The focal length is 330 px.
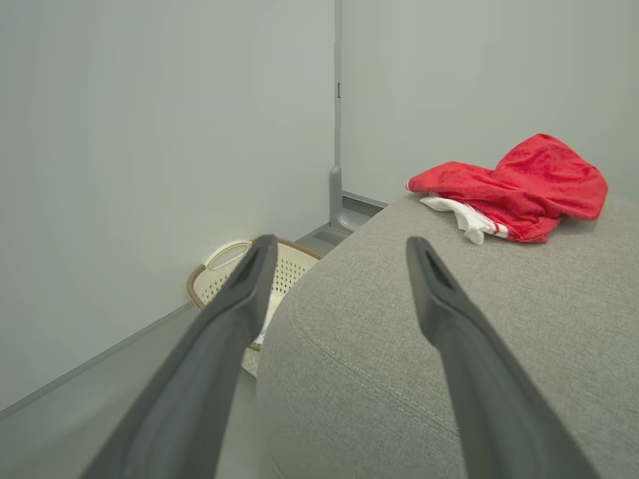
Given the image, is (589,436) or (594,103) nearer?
(589,436)

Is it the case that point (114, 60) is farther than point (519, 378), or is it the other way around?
point (114, 60)

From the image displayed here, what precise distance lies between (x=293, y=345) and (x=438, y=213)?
0.252m

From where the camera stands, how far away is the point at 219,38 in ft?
1.737

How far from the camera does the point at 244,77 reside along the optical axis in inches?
23.12

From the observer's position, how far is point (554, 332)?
0.251m

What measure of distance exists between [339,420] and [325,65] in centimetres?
72.2

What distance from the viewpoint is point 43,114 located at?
39.8cm

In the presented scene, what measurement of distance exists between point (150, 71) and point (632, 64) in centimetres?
88.1

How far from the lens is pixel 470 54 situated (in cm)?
74.8

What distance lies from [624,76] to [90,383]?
1151 mm

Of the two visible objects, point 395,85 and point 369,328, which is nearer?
point 369,328

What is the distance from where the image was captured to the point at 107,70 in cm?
43.2

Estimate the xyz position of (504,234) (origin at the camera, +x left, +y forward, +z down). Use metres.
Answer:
(-0.199, 0.341, -0.005)

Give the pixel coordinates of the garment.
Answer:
(514,187)

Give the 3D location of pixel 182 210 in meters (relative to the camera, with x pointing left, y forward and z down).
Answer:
(0.242, 0.581, -0.052)

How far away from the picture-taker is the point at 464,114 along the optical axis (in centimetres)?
81.3

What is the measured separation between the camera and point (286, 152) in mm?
727
